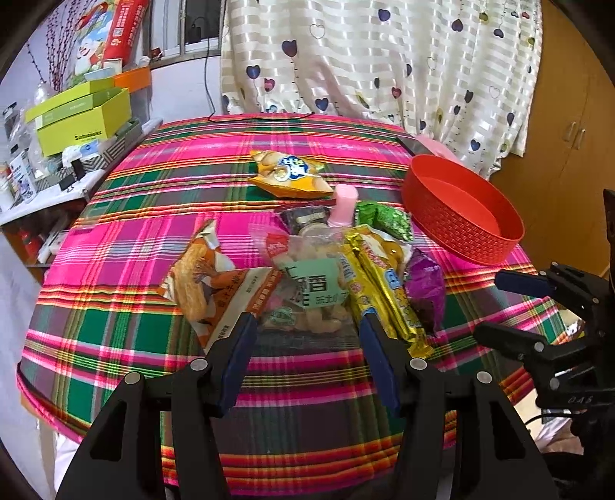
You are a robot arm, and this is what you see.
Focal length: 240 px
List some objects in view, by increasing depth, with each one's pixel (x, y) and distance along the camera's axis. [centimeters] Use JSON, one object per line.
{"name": "orange snack bag", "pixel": [206, 286], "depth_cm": 14.0}
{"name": "clear plastic snack bag", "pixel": [312, 298], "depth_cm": 15.6}
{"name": "yellow snack packet", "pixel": [408, 327], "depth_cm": 16.8}
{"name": "yellow snack packet", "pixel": [364, 298], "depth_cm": 17.9}
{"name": "purple snack bag", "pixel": [424, 284], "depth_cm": 18.2}
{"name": "green snack packet", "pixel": [395, 222], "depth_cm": 23.6}
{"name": "green snack packet", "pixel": [366, 212], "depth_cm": 25.4}
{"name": "pink plastic bottle", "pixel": [342, 214], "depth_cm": 26.3}
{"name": "yellow snack packet", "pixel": [281, 175], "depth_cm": 26.6}
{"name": "red plastic basket", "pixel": [457, 208], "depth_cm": 33.8}

